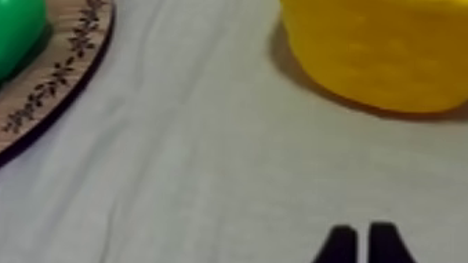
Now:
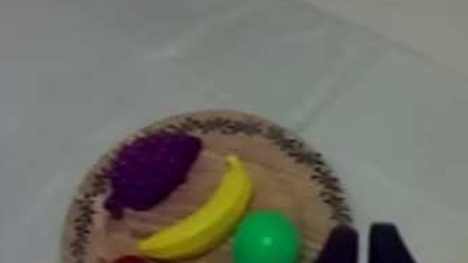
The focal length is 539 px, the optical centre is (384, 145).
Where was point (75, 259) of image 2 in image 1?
out of view
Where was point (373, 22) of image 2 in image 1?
out of view
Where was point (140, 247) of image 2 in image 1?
out of view
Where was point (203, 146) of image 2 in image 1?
out of view
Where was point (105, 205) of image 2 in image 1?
out of view
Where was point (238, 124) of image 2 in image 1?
out of view
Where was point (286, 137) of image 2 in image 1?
out of view
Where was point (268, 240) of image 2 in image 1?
out of view
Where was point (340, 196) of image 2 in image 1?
out of view
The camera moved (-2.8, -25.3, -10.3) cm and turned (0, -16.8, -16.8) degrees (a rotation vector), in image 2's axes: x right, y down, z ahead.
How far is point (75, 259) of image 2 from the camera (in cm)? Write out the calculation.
Match in image 1: out of view, so can't triangulate
Depth ≈ 46.6 cm
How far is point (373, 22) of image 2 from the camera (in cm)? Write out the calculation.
Match in image 1: out of view, so can't triangulate
Depth ≈ 71.1 cm
